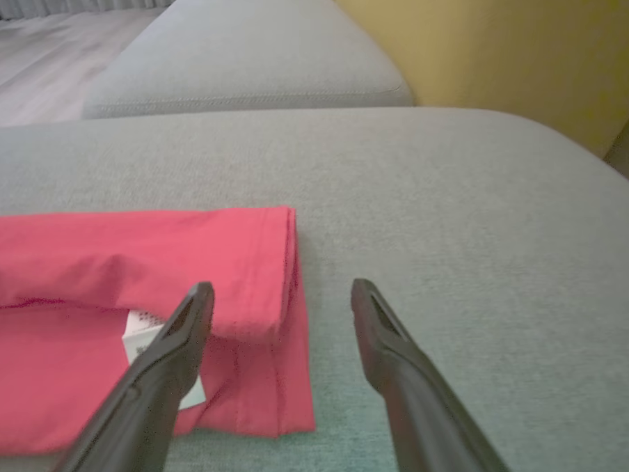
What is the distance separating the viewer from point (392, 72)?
60.8 cm

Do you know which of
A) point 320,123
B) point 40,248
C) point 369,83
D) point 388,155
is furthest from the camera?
point 369,83

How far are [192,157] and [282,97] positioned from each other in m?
0.29

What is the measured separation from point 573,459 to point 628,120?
0.64 metres

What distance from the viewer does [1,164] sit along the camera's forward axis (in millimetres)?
268

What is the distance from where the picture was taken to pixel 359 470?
131mm

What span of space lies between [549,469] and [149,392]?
16.0 cm

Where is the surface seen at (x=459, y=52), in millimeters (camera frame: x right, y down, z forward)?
(202, -256, 519)

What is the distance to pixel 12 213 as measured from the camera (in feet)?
0.71

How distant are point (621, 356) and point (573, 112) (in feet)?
1.62

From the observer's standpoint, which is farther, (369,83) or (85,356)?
(369,83)

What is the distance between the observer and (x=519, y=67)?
0.50 m

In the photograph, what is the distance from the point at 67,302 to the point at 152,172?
13.7 centimetres

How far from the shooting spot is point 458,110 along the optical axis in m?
0.43

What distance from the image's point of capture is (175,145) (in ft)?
0.98

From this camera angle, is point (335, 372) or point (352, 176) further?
point (352, 176)

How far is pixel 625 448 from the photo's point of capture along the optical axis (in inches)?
5.69

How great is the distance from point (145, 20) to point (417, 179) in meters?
3.15

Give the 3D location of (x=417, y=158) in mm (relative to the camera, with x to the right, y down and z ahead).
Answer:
(86, -65, 305)

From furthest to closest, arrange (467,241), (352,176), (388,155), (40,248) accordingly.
(388,155) → (352,176) → (467,241) → (40,248)

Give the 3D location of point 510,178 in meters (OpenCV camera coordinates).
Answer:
(0.155, -0.045, 0.293)

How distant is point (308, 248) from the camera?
0.691 ft
